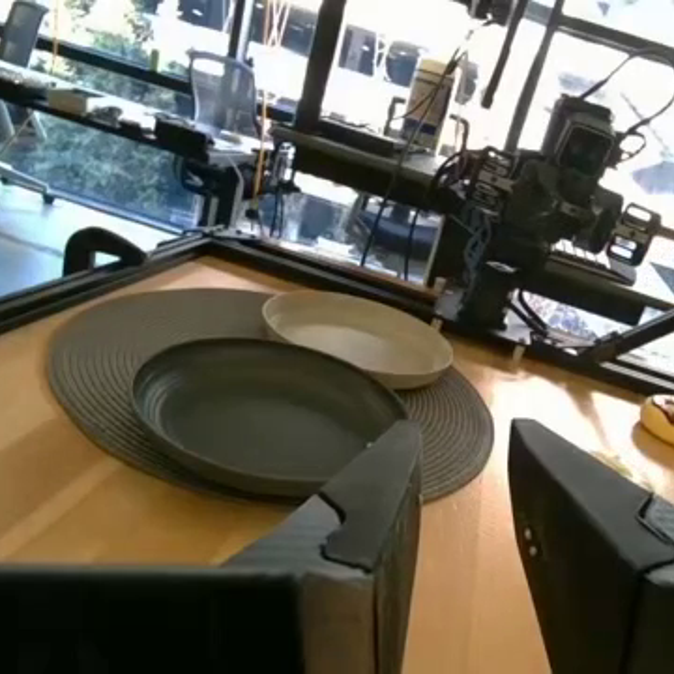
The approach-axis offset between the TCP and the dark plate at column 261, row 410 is 31cm.
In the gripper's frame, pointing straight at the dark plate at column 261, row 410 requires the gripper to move down.
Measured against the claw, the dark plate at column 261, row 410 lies left.
